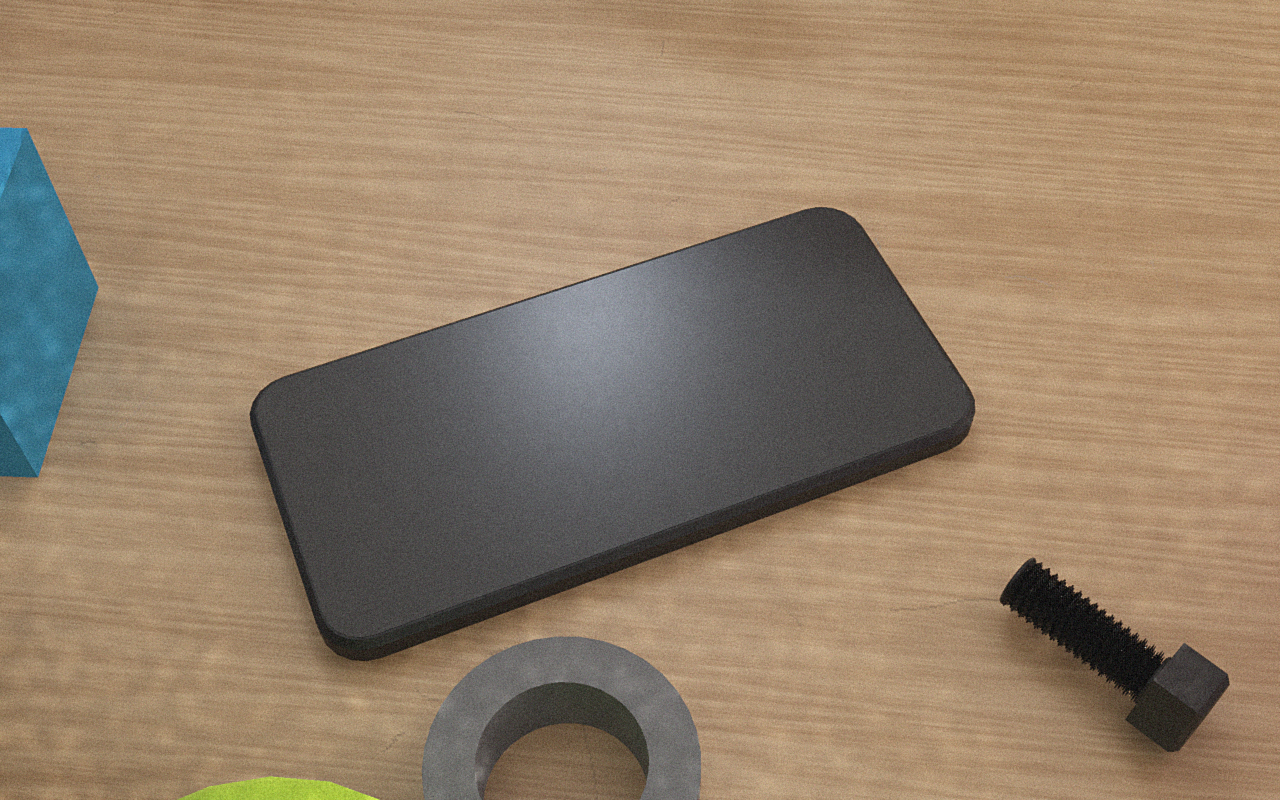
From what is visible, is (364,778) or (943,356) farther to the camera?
(943,356)

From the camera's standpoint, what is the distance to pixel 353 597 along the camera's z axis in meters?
0.319

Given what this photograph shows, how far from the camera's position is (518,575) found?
0.322m

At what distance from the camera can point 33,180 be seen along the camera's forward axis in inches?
13.28

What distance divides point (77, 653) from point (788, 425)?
157 millimetres

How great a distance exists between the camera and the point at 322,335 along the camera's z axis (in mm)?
369

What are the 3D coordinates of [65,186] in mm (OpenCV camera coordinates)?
(-146, -54, 397)

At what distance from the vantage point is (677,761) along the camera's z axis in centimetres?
28.7

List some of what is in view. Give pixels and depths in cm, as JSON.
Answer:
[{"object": "phone", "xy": [599, 427], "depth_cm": 34.3}]

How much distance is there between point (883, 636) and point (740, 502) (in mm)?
41

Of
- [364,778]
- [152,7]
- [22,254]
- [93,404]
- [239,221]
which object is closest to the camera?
[364,778]

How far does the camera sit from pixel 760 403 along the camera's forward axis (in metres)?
0.346

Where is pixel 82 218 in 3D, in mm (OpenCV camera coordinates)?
(-139, -45, 390)

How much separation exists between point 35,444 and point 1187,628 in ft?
0.817

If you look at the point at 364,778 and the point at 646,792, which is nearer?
the point at 646,792

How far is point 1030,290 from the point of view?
0.375 metres

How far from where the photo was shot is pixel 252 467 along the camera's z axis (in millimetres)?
347

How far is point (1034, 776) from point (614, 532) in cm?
9.7
